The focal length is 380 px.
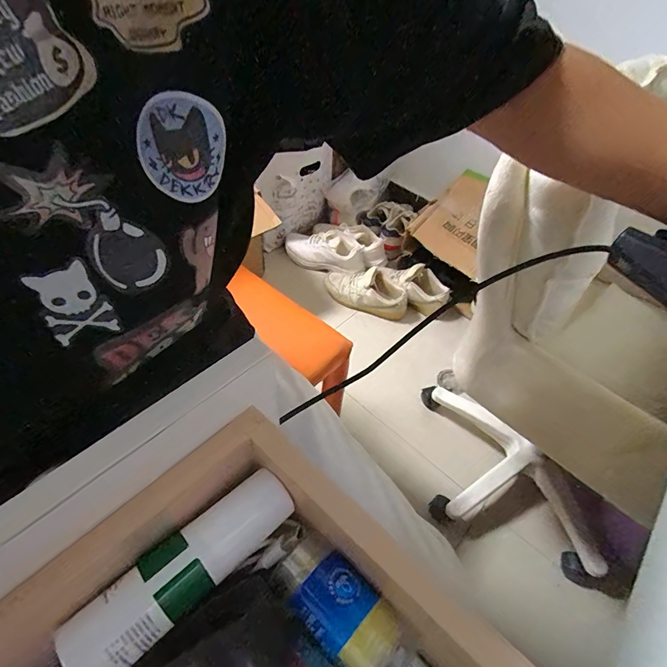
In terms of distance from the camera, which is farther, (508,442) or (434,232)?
(434,232)

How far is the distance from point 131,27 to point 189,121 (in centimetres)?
4.4

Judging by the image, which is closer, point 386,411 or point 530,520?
point 530,520

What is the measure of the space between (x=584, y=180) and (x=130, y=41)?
0.965 ft

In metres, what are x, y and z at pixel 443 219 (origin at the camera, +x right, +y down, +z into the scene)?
(0.342, -0.356, 1.214)

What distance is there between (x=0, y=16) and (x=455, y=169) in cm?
124.3

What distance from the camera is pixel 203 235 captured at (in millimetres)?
252

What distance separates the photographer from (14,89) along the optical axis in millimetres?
168

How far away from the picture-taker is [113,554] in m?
0.198

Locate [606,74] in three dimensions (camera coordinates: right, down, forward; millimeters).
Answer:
(178, -169, 257)

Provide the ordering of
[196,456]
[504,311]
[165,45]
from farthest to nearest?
1. [504,311]
2. [196,456]
3. [165,45]

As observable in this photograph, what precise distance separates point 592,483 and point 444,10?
1.872 feet

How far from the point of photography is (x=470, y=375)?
0.590 metres

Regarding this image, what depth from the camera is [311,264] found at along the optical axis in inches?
51.32

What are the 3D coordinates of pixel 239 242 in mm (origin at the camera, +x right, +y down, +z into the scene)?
(-84, -82, 346)

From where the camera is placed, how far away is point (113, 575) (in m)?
0.193

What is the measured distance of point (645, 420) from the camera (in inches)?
16.15

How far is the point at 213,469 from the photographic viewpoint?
224 millimetres

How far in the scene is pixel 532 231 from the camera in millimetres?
387

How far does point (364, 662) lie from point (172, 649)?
3.81 inches

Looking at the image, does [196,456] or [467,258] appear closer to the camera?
[196,456]

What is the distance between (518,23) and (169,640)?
1.327 ft

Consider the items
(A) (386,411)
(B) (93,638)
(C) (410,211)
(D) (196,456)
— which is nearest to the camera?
(B) (93,638)
